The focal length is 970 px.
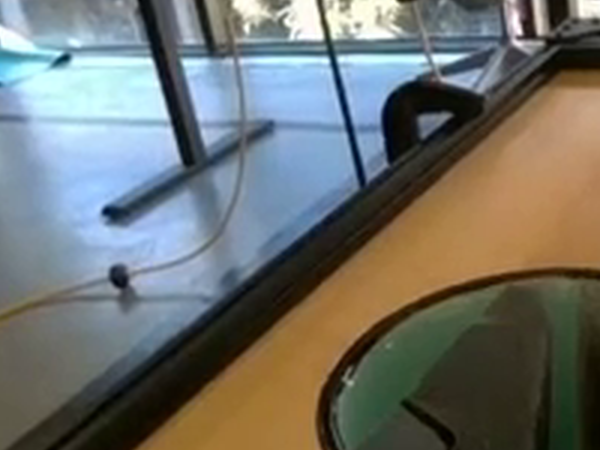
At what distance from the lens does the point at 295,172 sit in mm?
2691

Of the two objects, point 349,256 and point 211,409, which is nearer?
point 211,409

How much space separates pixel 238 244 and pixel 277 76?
124.2cm

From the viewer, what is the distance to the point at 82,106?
3584 millimetres

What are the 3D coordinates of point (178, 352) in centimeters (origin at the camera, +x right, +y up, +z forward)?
(-5.2, -5.7, 45.7)

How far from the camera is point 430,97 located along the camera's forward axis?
661 mm

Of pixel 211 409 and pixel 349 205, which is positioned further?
pixel 349 205

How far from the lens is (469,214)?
1.805 feet

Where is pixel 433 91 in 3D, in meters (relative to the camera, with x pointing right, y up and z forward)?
(0.092, 0.092, 0.658)

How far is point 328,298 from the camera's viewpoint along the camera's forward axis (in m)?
0.500

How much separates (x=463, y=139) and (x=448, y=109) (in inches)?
1.43

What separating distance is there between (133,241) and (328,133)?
70.3 cm

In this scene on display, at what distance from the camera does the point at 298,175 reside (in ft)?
8.816

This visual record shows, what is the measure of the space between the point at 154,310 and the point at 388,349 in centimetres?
194.0

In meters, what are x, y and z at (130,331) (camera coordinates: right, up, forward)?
(-0.339, -0.218, 2.125)

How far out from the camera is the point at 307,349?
46.2cm

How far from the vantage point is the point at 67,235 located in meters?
2.623

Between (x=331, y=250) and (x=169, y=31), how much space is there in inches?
89.05

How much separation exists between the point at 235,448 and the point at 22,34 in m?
4.029

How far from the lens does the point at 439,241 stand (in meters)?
0.531
